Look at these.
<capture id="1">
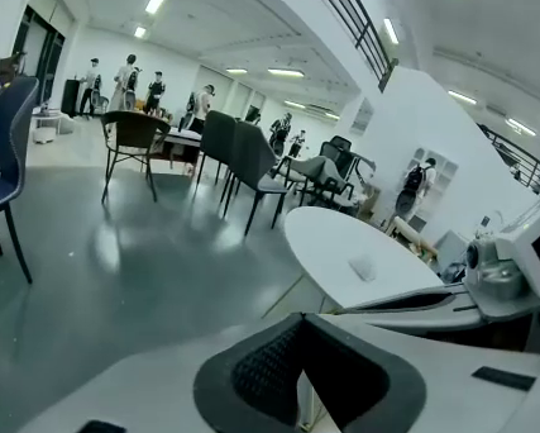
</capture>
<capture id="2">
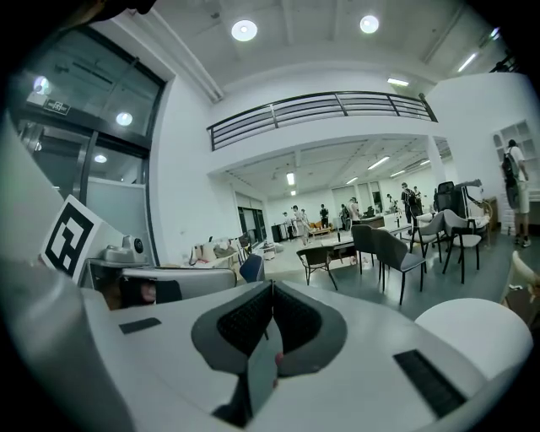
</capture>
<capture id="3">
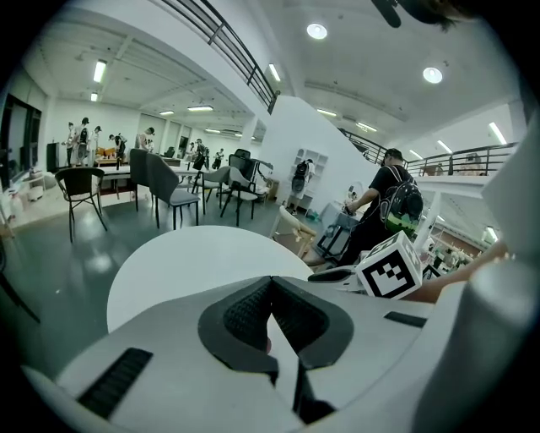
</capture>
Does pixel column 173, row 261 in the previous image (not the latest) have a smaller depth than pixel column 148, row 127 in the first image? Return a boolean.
false
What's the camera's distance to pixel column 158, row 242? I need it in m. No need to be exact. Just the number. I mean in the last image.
0.3
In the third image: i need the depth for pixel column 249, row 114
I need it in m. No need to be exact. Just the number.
3.4
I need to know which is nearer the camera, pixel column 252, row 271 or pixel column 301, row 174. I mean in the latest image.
pixel column 252, row 271
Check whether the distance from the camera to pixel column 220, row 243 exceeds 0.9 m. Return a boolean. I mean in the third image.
false
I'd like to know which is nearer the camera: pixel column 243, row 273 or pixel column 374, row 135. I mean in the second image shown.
pixel column 243, row 273
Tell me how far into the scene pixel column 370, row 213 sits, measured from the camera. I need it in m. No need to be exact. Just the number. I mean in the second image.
5.1
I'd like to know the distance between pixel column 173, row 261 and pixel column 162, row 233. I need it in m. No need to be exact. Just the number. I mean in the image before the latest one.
0.5
